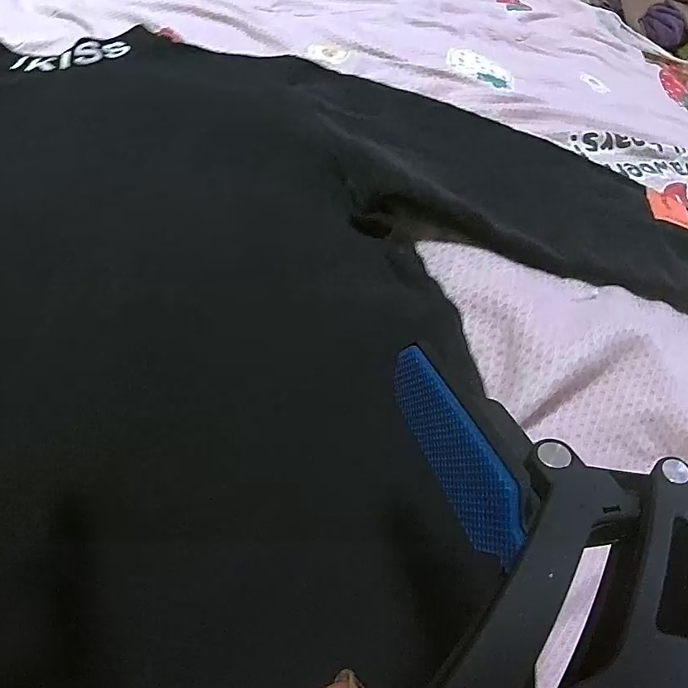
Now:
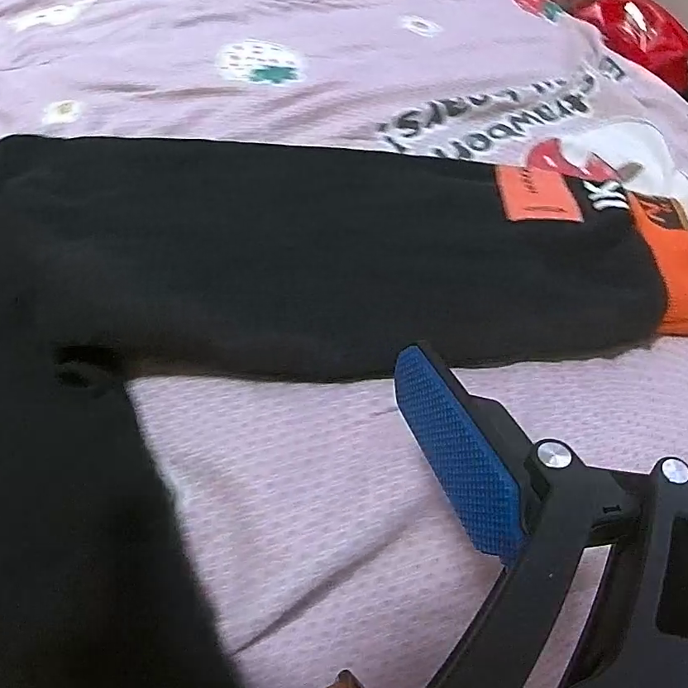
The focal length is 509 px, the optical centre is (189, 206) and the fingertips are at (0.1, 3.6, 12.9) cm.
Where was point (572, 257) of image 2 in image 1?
out of view
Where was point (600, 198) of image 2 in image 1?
out of view
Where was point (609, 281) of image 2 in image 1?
out of view
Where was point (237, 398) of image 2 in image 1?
[499, 264]
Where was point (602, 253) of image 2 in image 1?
out of view
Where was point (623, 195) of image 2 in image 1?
out of view
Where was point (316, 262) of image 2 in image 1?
[539, 199]
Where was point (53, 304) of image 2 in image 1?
[345, 175]
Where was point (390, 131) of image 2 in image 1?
[578, 142]
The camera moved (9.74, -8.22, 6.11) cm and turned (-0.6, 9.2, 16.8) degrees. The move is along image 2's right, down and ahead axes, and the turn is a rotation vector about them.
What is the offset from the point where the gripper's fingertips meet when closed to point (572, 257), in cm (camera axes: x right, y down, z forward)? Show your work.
Match in image 1: out of view, so can't triangulate
Depth ≈ 18.1 cm
Right of the camera ≈ 17.3 cm
Down from the camera ≈ 2.3 cm
Offset = (right, down, depth) - fingertips = (17.3, 2.3, 18.1) - (0.1, 3.6, 12.9) = (17.2, -1.3, 5.2) cm
Would the fingertips close on that exact spot? no
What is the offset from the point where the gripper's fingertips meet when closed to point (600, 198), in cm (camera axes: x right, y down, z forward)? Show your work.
Match in image 1: out of view, so can't triangulate
Depth ≈ 19.9 cm
Right of the camera ≈ 21.2 cm
Down from the camera ≈ -0.4 cm
Offset = (right, down, depth) - fingertips = (21.2, -0.4, 19.9) - (0.1, 3.6, 12.9) = (21.1, -4.0, 7.0) cm
Would the fingertips close on that exact spot? no
